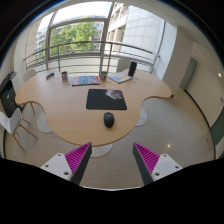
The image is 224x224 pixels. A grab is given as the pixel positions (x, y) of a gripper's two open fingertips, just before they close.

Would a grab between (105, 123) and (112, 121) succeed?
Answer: No

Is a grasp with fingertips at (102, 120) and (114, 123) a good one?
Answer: Yes

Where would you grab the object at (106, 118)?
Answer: [[101, 120], [115, 120]]

